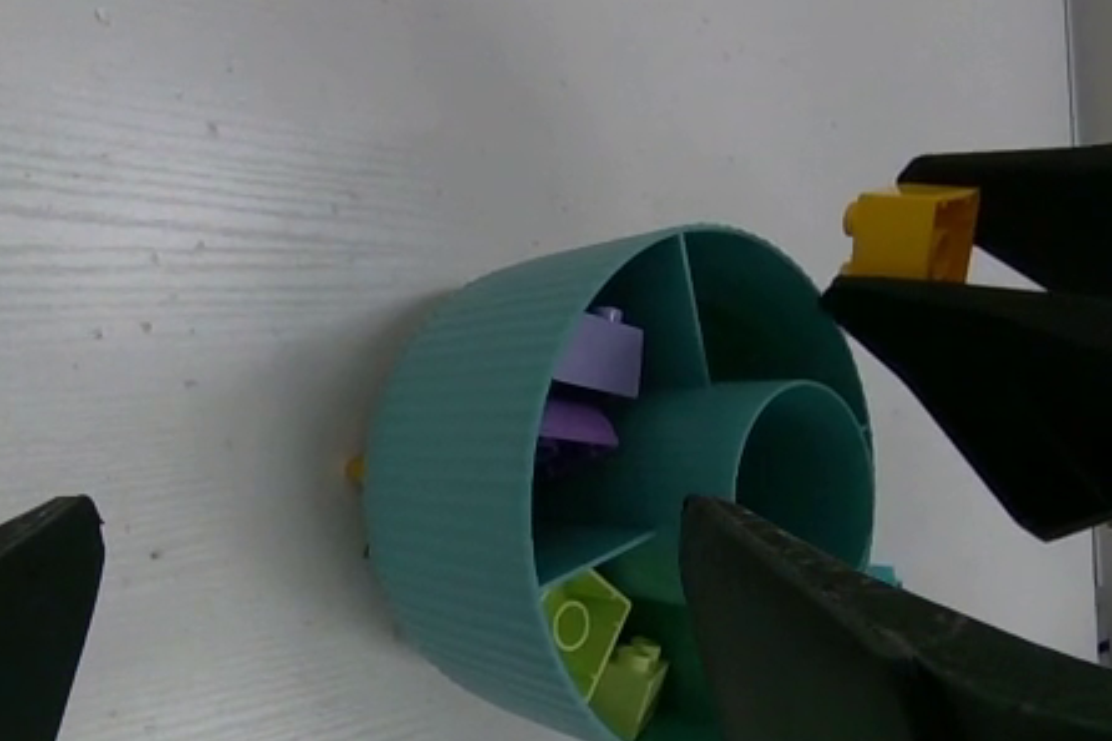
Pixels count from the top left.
true width of the yellow lego @ column 908, row 233 (cm) ... 2.3
the yellow lego @ column 908, row 233 maximum length (cm) ... 3.4
distance camera to the yellow lego @ column 908, row 233 (cm) ... 23.9
